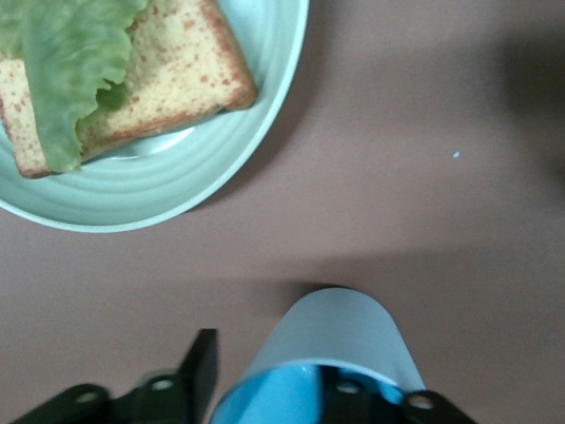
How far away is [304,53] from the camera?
0.171 meters

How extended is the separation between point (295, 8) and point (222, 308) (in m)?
0.143

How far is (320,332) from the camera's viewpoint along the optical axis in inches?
5.64

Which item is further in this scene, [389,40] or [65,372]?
[65,372]

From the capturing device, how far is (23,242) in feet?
0.735

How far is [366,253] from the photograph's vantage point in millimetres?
188

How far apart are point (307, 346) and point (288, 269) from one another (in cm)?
6.7

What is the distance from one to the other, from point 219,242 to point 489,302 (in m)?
0.129

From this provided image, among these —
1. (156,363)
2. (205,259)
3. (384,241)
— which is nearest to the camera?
(384,241)

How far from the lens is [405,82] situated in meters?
0.166

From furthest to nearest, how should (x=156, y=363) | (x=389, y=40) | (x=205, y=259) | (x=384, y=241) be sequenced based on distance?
(x=156, y=363), (x=205, y=259), (x=384, y=241), (x=389, y=40)

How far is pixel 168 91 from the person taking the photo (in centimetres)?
16.2

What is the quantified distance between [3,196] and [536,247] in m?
0.240

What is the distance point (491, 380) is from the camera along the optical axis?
19.2 cm

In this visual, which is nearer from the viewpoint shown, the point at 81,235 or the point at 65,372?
the point at 81,235

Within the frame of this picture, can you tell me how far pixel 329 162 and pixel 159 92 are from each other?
76 millimetres

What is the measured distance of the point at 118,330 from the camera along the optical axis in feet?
0.746

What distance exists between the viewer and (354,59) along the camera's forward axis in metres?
0.168

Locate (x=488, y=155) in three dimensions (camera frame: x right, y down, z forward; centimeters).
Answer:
(8.5, -2.3, 16.7)

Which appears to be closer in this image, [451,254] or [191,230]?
[451,254]

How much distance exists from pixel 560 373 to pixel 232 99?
0.628ft

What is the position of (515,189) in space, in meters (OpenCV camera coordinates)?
(0.098, -0.009, 0.169)

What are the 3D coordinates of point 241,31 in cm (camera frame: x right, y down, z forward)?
(-1.6, -7.3, 16.5)
